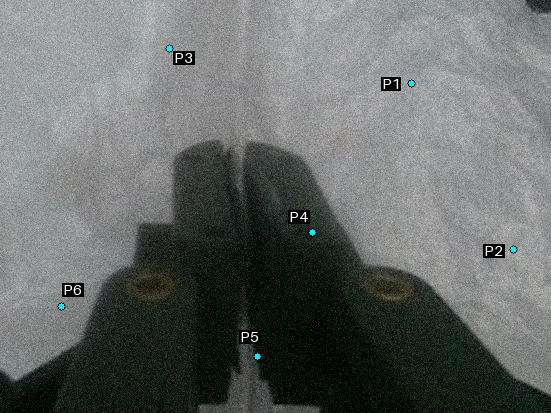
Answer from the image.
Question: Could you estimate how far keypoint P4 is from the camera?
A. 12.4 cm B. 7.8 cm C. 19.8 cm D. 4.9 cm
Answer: B.

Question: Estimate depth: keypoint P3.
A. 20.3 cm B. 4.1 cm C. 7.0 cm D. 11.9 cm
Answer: D.

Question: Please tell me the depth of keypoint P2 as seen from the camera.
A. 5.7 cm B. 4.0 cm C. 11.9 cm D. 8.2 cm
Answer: C.

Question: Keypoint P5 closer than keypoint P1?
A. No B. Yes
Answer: B.

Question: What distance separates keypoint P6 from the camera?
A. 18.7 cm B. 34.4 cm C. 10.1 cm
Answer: C.

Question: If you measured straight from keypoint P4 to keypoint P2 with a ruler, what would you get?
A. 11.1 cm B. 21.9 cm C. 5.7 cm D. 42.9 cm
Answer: C.

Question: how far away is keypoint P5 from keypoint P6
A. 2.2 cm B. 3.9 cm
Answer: B.

